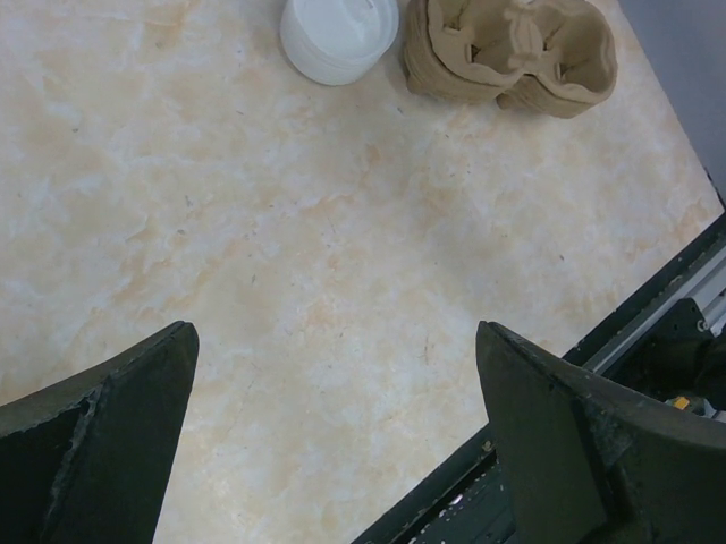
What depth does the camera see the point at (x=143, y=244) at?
~370 mm
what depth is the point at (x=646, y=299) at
~592 mm
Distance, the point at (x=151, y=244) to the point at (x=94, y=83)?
~135 mm
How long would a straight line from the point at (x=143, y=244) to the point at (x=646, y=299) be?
~552 mm
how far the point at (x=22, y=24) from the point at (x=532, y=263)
~501 mm
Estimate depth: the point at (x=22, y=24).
~354 mm
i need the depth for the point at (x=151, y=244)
~372 mm
